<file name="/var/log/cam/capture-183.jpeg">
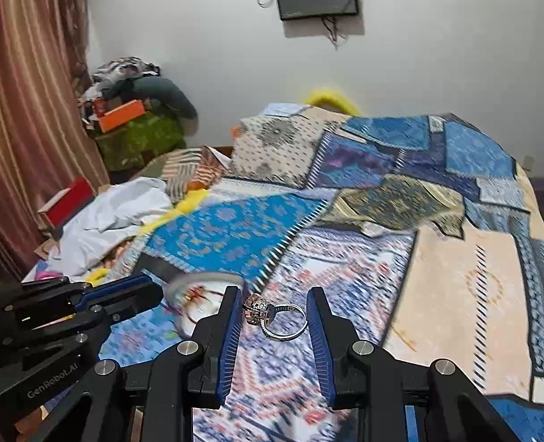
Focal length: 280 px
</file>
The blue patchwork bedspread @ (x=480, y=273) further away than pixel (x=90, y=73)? Nope
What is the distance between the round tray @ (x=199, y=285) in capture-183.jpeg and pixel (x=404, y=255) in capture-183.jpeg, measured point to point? Around 24.2 cm
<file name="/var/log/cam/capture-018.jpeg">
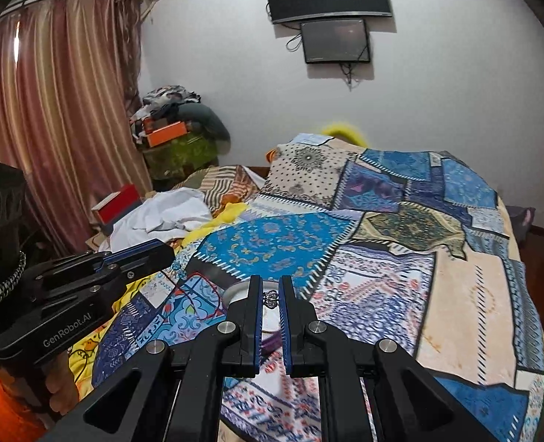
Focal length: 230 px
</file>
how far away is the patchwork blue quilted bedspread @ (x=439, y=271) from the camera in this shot Around 24.8 cm
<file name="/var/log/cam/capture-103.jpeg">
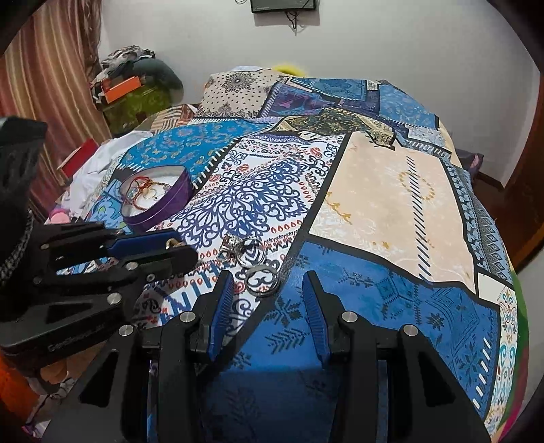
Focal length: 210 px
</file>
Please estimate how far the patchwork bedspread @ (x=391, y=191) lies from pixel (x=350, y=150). Around 6.6 cm
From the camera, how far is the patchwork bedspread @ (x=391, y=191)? Around 19.5 cm
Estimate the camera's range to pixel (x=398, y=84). Around 92.3 cm
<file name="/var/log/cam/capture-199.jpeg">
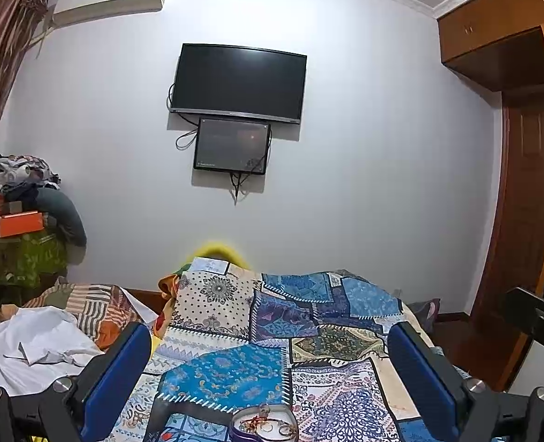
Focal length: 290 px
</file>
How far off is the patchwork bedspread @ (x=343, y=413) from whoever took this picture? Around 34.2 cm
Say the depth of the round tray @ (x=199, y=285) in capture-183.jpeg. Around 31.8 cm
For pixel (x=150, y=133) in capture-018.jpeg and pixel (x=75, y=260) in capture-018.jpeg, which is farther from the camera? Pixel (x=150, y=133) in capture-018.jpeg
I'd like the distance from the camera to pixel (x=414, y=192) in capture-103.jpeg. Around 19.8 cm
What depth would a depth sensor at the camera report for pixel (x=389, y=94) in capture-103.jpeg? Around 50.1 cm
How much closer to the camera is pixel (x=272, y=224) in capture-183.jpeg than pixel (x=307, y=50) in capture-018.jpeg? 62.9 cm
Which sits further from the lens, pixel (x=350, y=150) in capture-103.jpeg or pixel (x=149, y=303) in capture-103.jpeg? Pixel (x=350, y=150) in capture-103.jpeg
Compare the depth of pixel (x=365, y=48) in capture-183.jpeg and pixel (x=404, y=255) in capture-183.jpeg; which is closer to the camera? Pixel (x=404, y=255) in capture-183.jpeg
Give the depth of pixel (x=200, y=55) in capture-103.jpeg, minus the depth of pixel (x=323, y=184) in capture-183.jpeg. 51.9 cm
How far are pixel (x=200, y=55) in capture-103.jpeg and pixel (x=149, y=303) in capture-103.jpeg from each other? Around 171.5 cm
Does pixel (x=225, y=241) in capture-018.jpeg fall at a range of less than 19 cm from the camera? Nope
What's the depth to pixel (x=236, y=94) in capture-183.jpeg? Around 153.2 cm
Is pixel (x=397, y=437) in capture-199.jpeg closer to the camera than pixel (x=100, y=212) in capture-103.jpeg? Nope
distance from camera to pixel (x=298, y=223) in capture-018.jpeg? Around 46.0 cm
